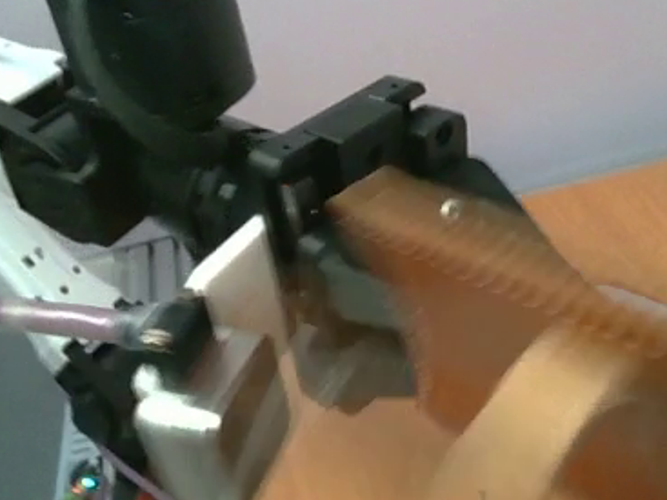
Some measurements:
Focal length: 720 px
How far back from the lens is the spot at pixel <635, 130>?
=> 87.0 centimeters, roughly.
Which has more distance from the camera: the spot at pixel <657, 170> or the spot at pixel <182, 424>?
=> Farther: the spot at pixel <657, 170>
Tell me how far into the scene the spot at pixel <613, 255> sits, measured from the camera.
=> It's roughly 69.6 centimeters from the lens.
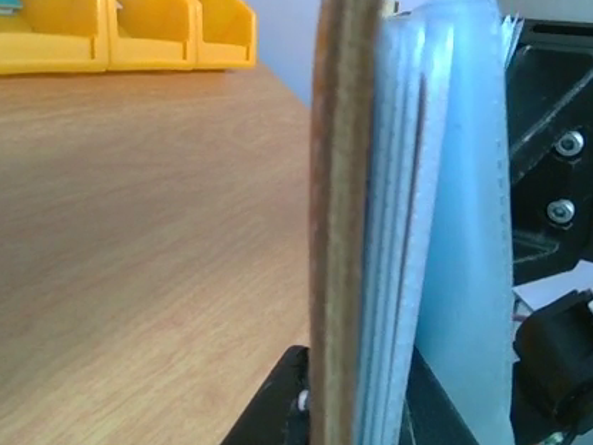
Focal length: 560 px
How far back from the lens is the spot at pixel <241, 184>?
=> 54.5 centimeters, roughly.
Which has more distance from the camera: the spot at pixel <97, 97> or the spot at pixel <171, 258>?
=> Farther: the spot at pixel <97, 97>
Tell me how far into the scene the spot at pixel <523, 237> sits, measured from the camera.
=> It's roughly 15.2 centimeters from the lens.
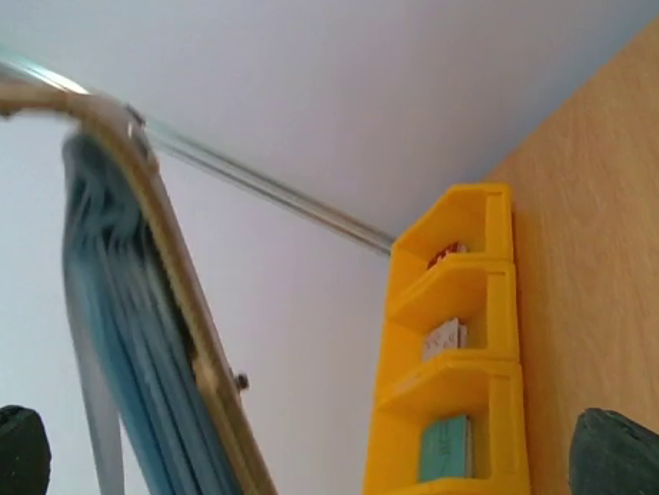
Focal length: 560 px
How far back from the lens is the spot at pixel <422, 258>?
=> 77.8 centimeters, roughly.
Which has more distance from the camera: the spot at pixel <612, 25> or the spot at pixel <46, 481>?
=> Farther: the spot at pixel <612, 25>
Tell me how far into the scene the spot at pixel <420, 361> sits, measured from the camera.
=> It's roughly 68.8 centimeters from the lens.
